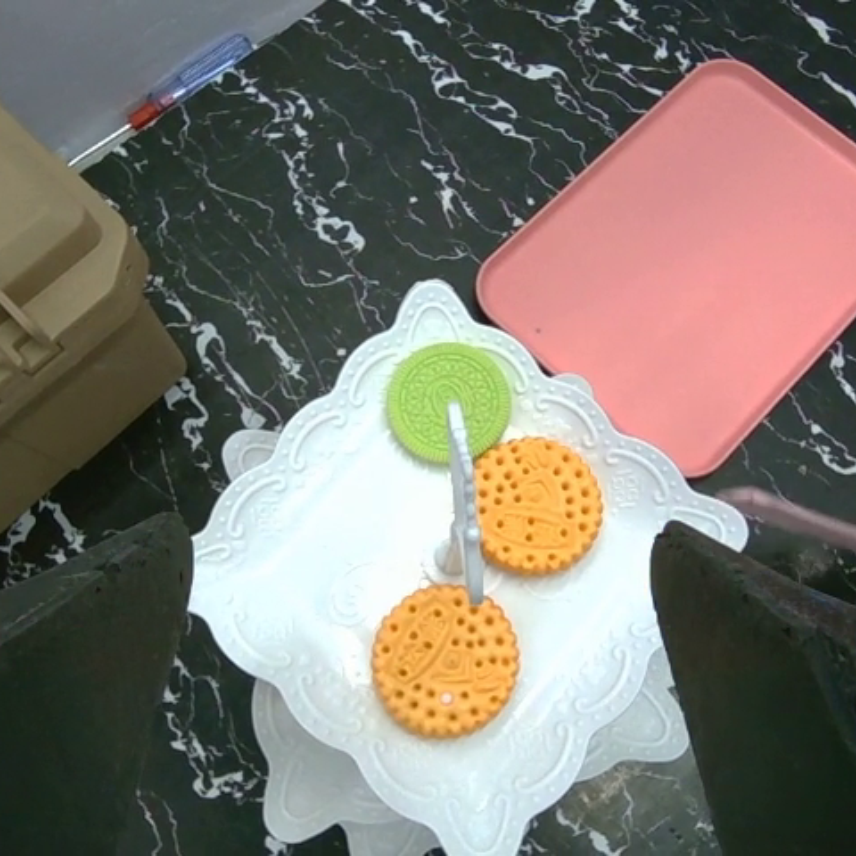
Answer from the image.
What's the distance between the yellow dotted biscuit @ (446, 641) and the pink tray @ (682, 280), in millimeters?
Roughly 412 mm in a straight line.

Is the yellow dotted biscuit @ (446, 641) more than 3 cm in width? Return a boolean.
True

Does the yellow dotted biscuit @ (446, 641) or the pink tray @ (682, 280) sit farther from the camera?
The pink tray is more distant.

